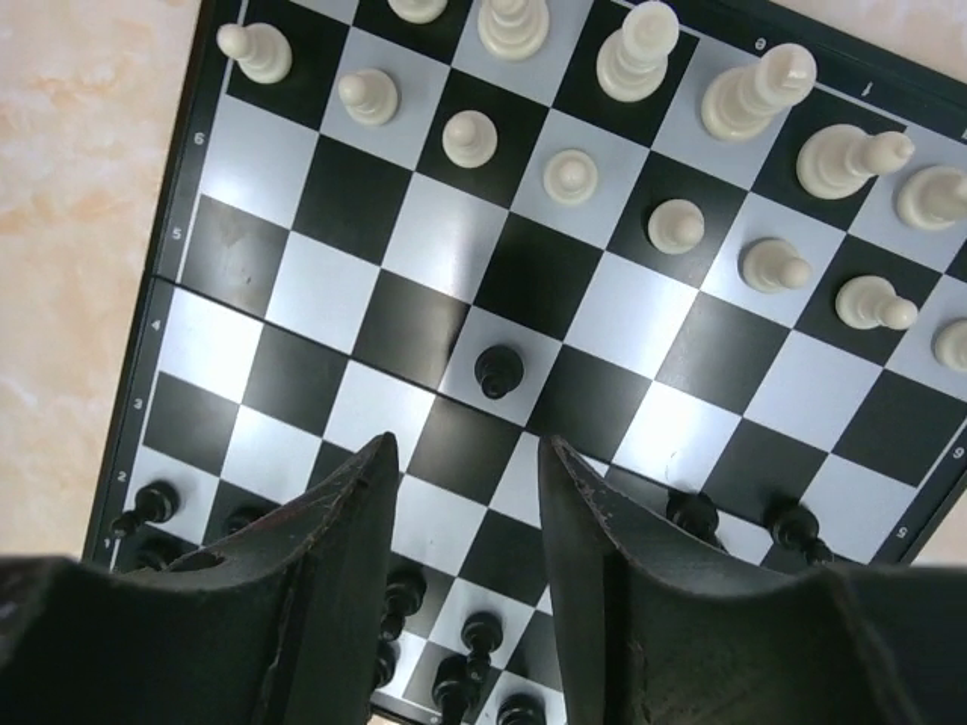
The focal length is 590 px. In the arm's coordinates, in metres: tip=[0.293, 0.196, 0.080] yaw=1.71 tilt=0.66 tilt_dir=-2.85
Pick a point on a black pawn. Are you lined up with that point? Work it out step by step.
Black pawn: at (499, 370)
Where the gripper would land, going straight down: (487, 395)
Gap right in the picture ≈ 0.005 m
Gap up in the picture ≈ 0.011 m
Picture right, in the arm's axes = (cos(yaw), sin(yaw)) = (cos(1.71), sin(1.71)) = (-0.139, 0.990)
Picture up, in the arm's axes = (-sin(yaw), cos(yaw)) = (-0.990, -0.139)
Move = gap right × picture right + gap up × picture up = 0.005 × (-0.139, 0.990) + 0.011 × (-0.990, -0.139) = (-0.012, 0.003) m
Goal = tip + move = (0.293, 0.196) + (-0.012, 0.003) = (0.281, 0.199) m
Distance to move = √((-0.012)² + 0.003²) = 0.012 m
Lined up (within 0.02 m)? 0.012 < 0.02, so yes
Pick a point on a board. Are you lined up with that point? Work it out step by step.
Board: at (334, 272)
Where the gripper would land, going straight down: (487, 395)
Gap right in the picture ≈ -0.050 m
Gap up in the picture ≈ 0.040 m
Picture right, in the arm's axes = (cos(yaw), sin(yaw)) = (cos(1.71), sin(1.71)) = (-0.139, 0.990)
Picture up, in the arm's axes = (-sin(yaw), cos(yaw)) = (-0.990, -0.139)
Move = gap right × picture right + gap up × picture up = -0.050 × (-0.139, 0.990) + 0.040 × (-0.990, -0.139) = (-0.033, -0.055) m
Goal = tip + move = (0.293, 0.196) + (-0.033, -0.055) = (0.260, 0.141) m
Distance to move = √((-0.033)² + (-0.055)²) = 0.064 m
Lined up (within 0.02 m)? 0.064 ≥ 0.02, so no
